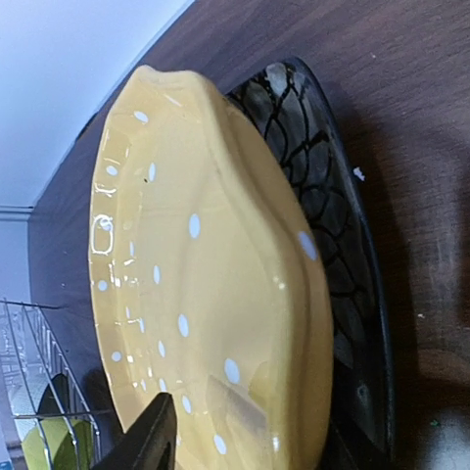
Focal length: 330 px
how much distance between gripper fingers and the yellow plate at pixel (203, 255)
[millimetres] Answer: The straight-line distance between the gripper tips and the yellow plate at pixel (203, 255) is 53 mm.
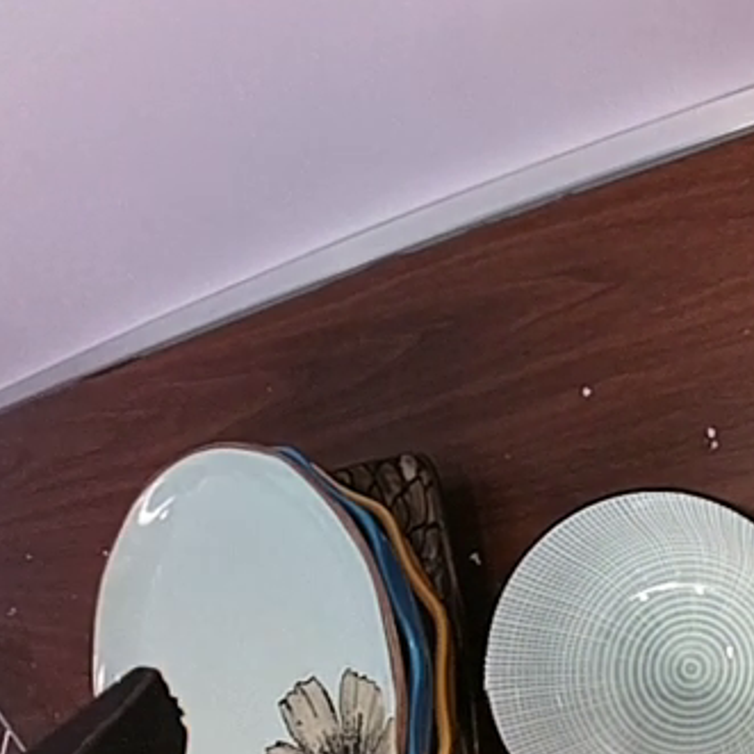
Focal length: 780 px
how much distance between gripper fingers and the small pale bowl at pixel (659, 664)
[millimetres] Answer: The straight-line distance between the gripper tips and the small pale bowl at pixel (659, 664) is 168 mm.
